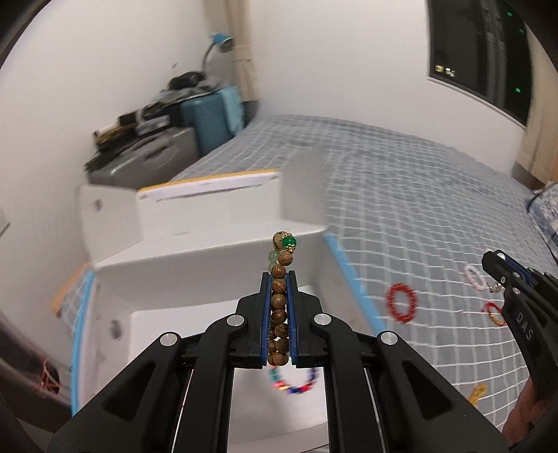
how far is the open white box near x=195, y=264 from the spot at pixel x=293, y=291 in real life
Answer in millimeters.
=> 200 millimeters
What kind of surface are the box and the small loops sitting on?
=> They're on a bed-like surface with a grey and white patterned cover.
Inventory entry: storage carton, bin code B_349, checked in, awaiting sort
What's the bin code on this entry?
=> B_349
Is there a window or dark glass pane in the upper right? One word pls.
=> Yes
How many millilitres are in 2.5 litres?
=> There are 2,500 millilitres in 2.5 litres.
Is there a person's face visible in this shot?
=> No, there's no face in view.
